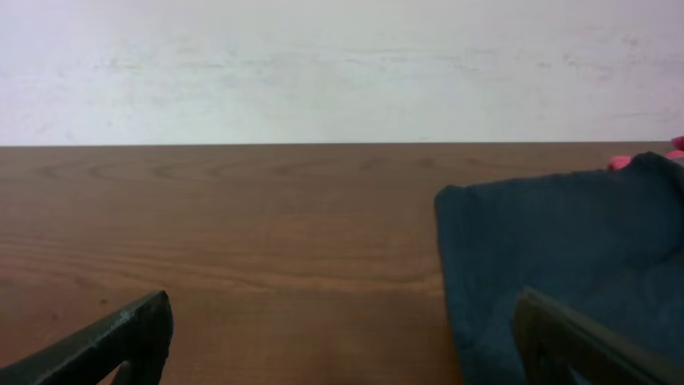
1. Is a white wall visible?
yes
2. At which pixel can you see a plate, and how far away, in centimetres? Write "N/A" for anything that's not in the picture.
N/A
